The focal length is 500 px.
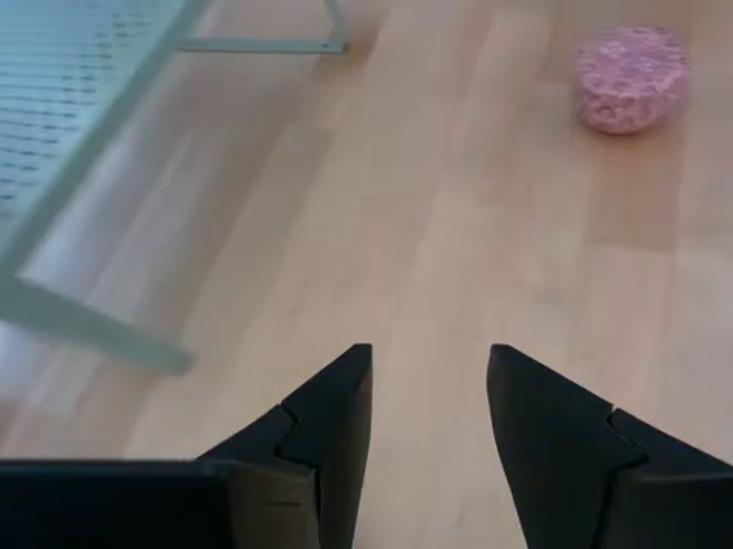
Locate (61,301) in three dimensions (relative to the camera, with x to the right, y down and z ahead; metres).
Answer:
(-0.142, 0.012, 0.234)

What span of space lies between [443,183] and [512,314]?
0.105m

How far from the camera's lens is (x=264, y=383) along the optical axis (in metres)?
0.298

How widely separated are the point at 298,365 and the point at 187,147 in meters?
0.232

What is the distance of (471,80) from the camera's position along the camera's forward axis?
0.371 metres

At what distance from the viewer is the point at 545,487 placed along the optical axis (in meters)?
0.075

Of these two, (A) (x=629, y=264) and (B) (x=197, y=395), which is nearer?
(A) (x=629, y=264)

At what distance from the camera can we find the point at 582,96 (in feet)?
0.986

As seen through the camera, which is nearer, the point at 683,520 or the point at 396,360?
the point at 683,520

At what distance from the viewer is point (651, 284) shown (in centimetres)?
26.2

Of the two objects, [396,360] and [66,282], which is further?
[66,282]

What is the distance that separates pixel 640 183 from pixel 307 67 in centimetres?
28.5

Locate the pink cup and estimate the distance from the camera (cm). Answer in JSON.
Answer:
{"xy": [629, 77], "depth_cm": 28.3}

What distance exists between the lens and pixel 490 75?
0.368m

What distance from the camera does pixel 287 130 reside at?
0.399 metres

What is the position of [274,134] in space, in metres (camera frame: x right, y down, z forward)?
(-0.074, -0.112, 0.400)

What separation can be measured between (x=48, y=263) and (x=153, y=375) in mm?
158

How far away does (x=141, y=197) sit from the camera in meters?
0.407
